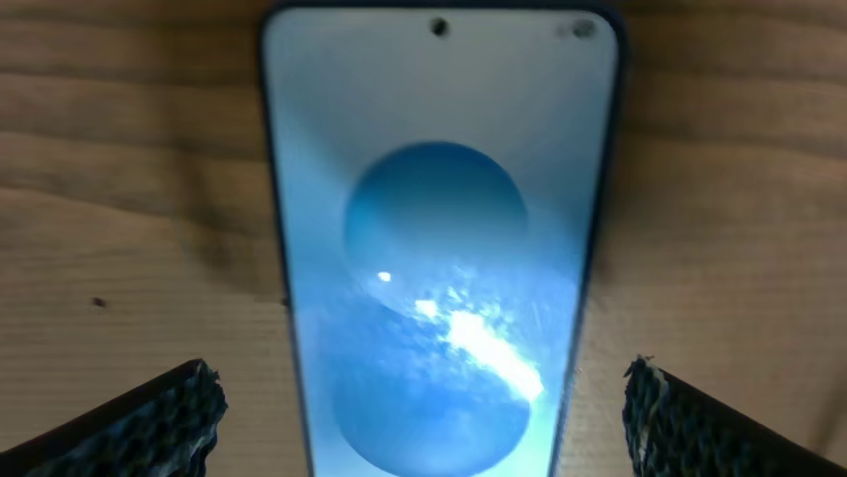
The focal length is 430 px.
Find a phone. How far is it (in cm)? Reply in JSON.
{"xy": [442, 106], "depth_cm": 9.9}
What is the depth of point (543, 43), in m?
0.093
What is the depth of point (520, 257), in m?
0.110
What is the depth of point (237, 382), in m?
0.129
